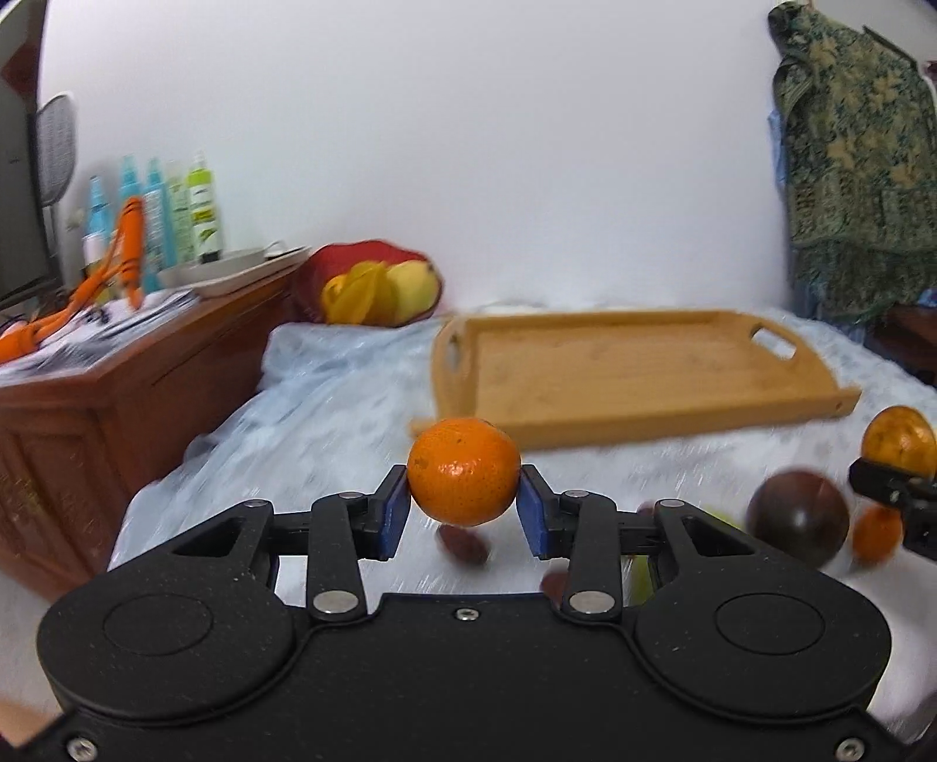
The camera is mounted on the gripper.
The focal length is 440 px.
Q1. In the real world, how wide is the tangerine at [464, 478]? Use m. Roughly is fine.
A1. Around 0.04 meters across.

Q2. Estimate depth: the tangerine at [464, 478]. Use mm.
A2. That's 126 millimeters.

